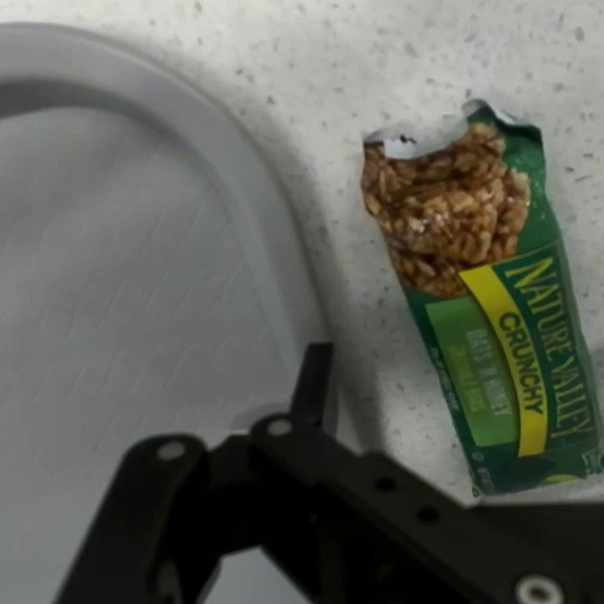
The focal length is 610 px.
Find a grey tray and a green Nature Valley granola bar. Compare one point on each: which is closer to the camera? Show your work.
Grey tray: at (84, 315), depth ≈ 18.4 cm
Green Nature Valley granola bar: at (453, 190), depth ≈ 14.4 cm
Comparison: 14.4 < 18.4
Closer to the camera: green Nature Valley granola bar
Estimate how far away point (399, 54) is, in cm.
14.6
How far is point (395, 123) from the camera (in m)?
0.15
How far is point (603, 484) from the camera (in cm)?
21.8
